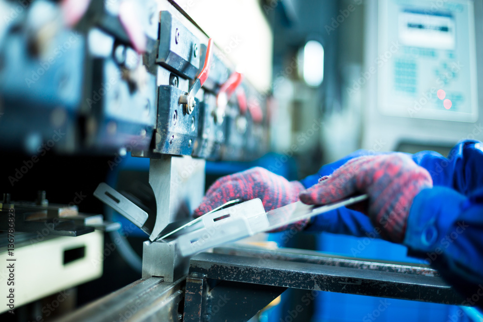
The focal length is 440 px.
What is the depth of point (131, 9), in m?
0.60
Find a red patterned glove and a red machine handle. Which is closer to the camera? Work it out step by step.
Red patterned glove: pixel (380, 188), depth ≈ 56.9 cm
Red machine handle: pixel (206, 63), depth ≈ 72.3 cm
Comparison: 56.9 < 72.3
Closer to the camera: red patterned glove
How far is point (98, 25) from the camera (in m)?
0.58
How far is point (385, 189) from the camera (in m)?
0.56
